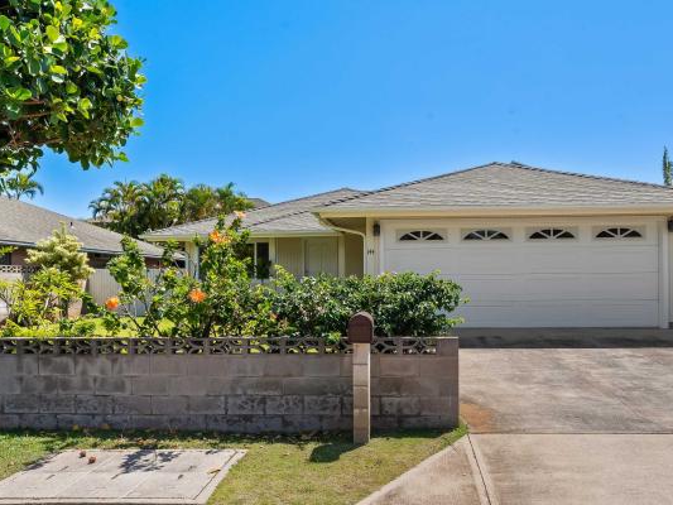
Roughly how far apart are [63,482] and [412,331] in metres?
3.40

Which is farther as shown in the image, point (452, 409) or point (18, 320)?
point (18, 320)

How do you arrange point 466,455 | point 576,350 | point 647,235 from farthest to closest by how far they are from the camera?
1. point 647,235
2. point 576,350
3. point 466,455

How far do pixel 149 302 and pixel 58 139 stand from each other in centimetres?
203

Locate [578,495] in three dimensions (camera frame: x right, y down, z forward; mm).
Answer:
(1779, 1782, 3591)

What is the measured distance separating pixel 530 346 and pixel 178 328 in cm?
654

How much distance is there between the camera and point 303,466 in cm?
421

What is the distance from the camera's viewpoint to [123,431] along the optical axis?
5.20m

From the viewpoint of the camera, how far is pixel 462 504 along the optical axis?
11.5ft

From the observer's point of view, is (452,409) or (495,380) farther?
(495,380)

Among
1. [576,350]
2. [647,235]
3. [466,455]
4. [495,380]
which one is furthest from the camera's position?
[647,235]

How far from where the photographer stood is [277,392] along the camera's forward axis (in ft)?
16.7

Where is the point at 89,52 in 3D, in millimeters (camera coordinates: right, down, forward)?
(-2295, -1861, 4751)

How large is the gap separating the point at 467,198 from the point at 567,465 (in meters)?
7.92

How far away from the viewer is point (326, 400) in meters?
5.04

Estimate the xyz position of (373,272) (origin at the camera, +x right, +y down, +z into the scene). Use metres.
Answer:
(0.87, 0.46, 11.70)

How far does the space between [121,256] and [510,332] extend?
8.08m

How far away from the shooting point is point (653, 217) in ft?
35.9

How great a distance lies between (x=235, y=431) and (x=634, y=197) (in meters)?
10.1

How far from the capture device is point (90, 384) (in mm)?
5261

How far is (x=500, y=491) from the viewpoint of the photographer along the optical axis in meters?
3.70

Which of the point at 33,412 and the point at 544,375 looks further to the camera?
the point at 544,375

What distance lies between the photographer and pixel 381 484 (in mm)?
3842
